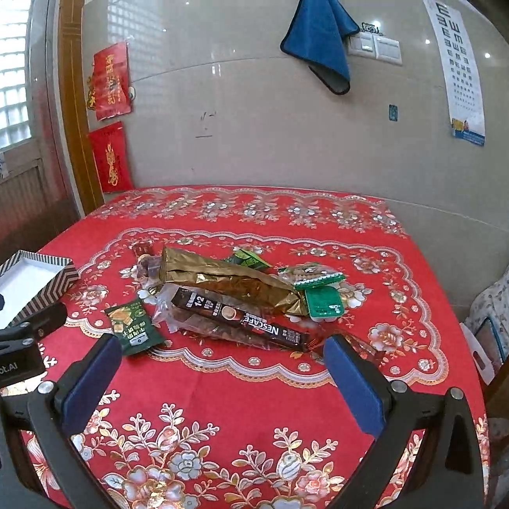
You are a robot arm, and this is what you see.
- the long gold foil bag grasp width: 31 millimetres
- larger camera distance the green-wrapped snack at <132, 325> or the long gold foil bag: the green-wrapped snack
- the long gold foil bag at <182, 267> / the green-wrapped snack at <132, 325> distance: 111 millimetres
